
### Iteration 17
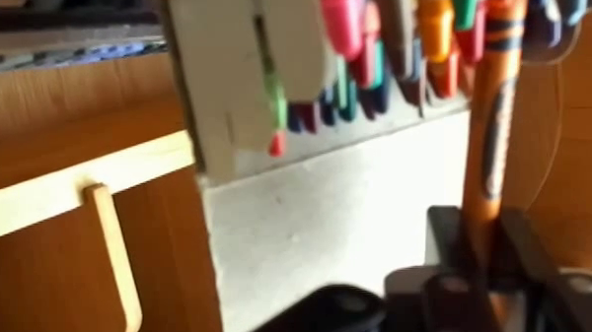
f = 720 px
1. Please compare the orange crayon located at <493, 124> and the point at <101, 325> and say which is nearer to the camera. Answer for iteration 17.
the orange crayon located at <493, 124>

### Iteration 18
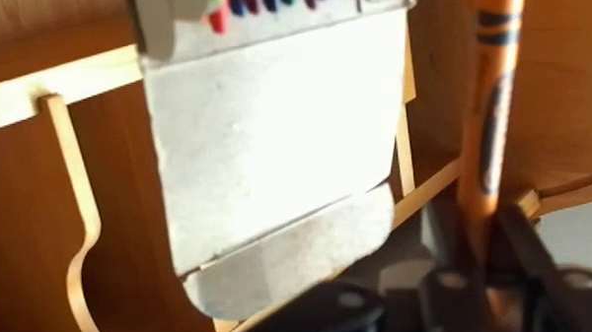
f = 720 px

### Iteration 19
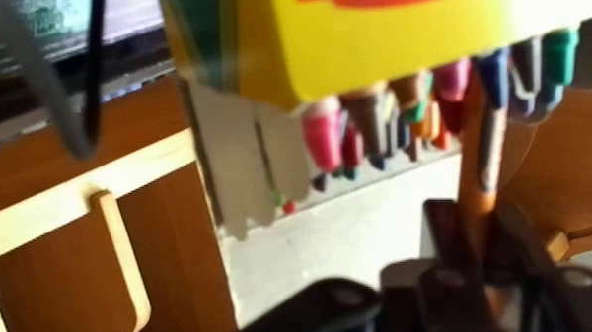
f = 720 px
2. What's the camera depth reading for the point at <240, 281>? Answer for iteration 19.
around 17.7 cm

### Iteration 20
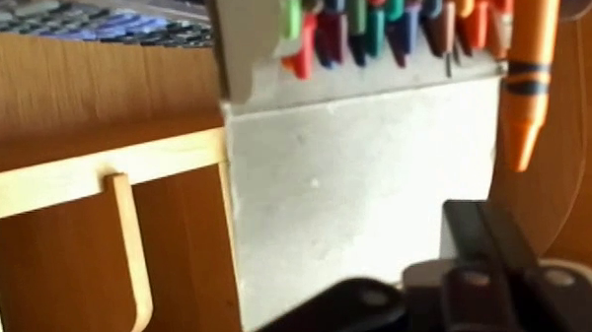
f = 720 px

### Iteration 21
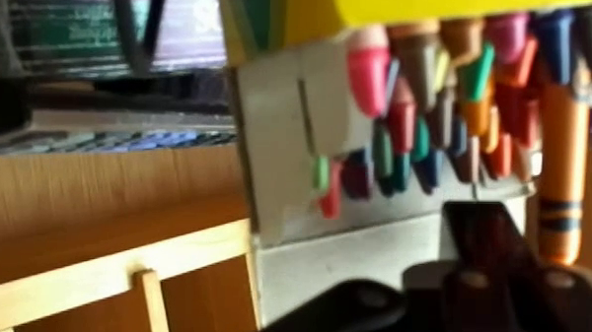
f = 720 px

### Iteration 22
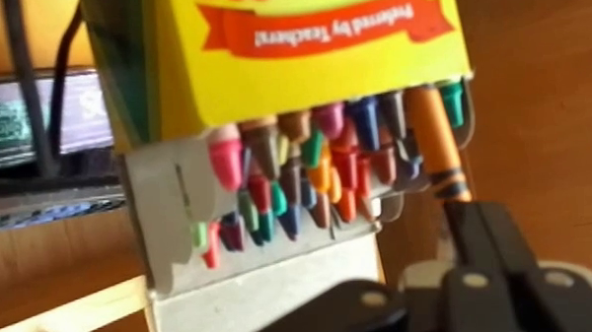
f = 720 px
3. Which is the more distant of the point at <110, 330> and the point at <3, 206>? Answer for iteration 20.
the point at <110, 330>
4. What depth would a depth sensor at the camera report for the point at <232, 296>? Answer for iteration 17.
around 16.1 cm
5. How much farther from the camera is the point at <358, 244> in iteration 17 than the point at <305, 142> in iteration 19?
5.3 cm
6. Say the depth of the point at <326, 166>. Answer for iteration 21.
around 13.3 cm
